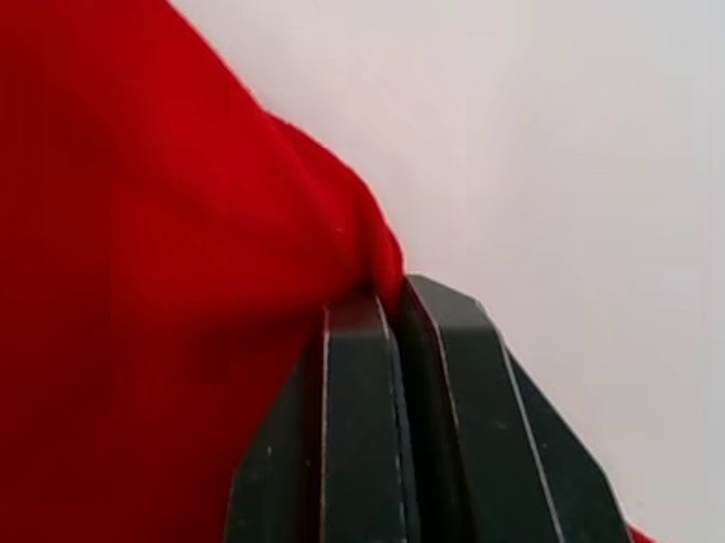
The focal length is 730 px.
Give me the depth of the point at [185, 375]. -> Approximately 8.9 centimeters
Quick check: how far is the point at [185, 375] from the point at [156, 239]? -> Approximately 1.7 centimeters
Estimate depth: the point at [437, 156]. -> Approximately 11.2 centimeters
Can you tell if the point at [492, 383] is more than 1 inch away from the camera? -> Yes
